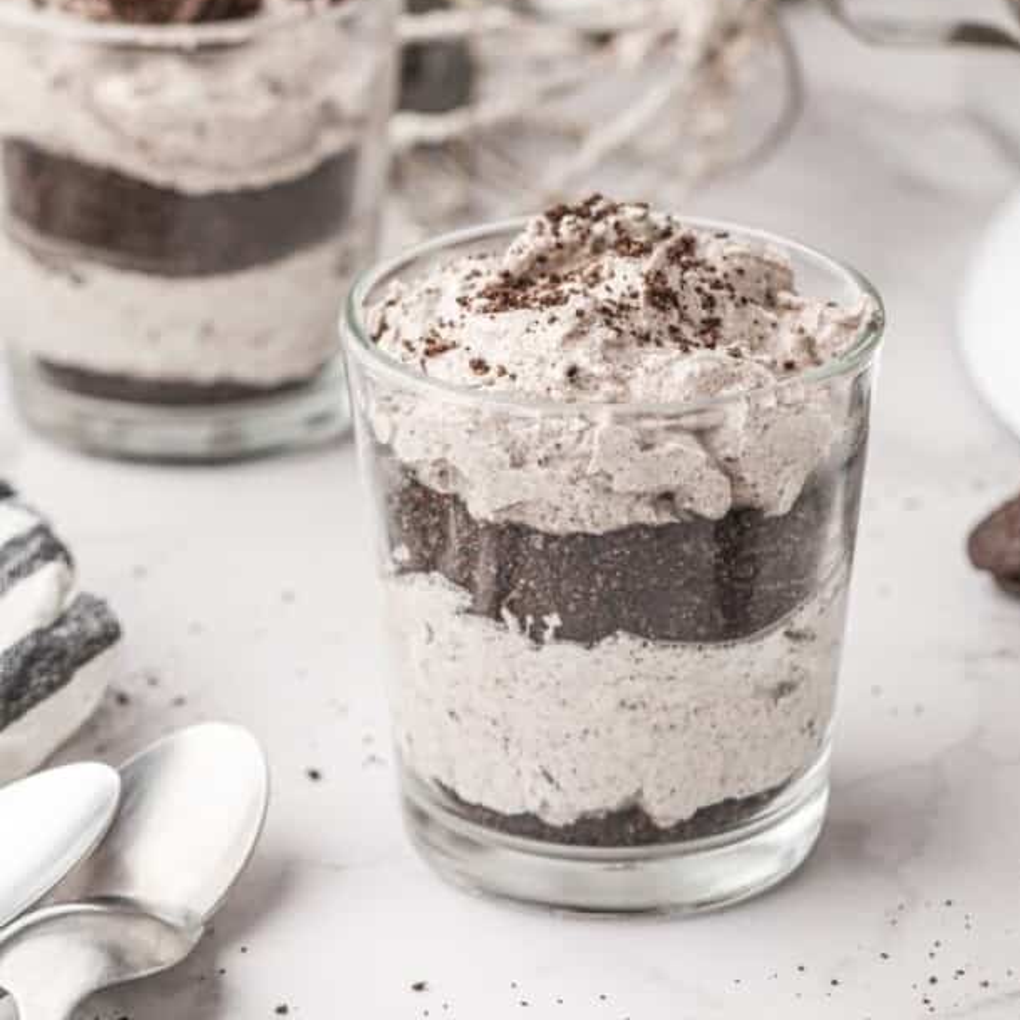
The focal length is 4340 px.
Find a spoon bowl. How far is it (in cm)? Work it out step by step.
Pixel: (181, 824)
Endpoints: (119, 900), (253, 736)
Size in the image = √((253 − 119)² + (900 − 736)²) = 212 px
Real size ≈ 3.9 cm
Depth = focal length × real size / size in the image = 4340 × 3.9 / 212 = 79.8 cm
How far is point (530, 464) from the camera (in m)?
0.762
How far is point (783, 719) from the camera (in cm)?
78.8
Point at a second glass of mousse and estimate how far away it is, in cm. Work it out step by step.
Pixel: (613, 546)
Endpoints: (608, 203), (618, 906)
Size in the image = √((618 − 608)² + (906 − 203)²) = 703 px
Real size ≈ 12.7 cm
Depth = focal length × real size / size in the image = 4340 × 12.7 / 703 = 78.4 cm
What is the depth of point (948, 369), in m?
0.976
